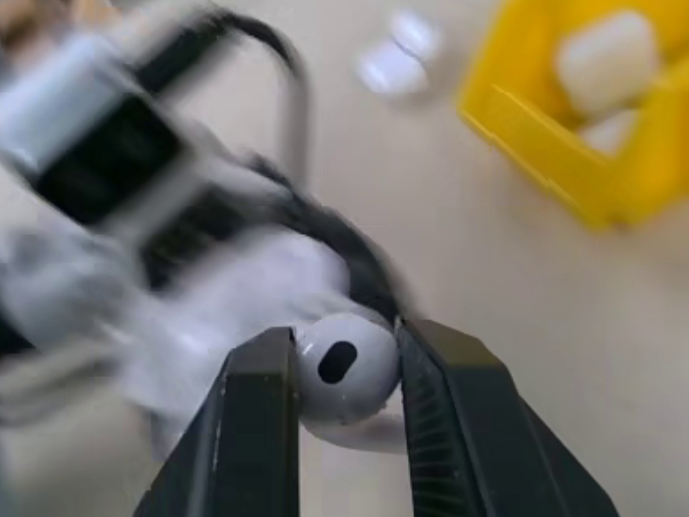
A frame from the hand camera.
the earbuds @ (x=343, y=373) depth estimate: 10 cm
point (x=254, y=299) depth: 16 cm
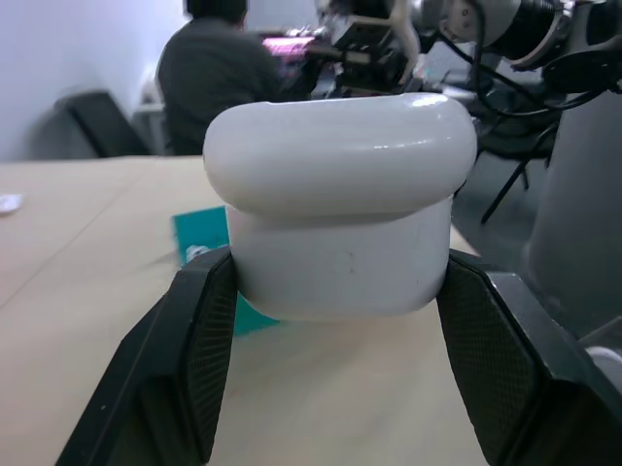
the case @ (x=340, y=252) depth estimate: 8 cm
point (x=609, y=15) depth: 30 cm
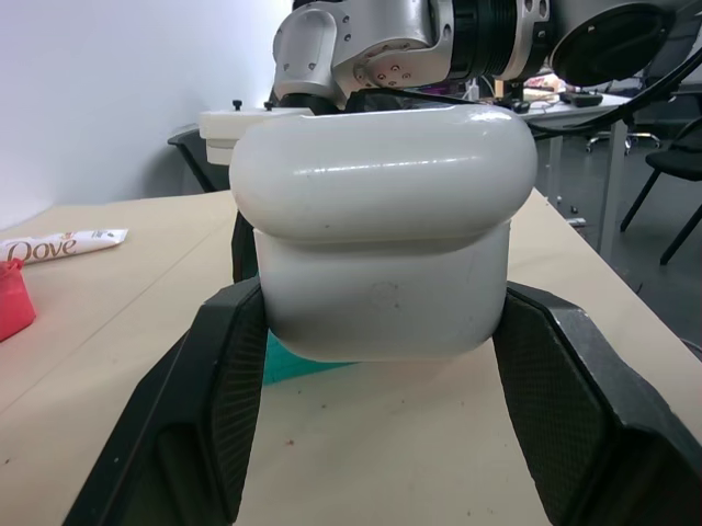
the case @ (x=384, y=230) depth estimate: 8 cm
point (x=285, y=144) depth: 8 cm
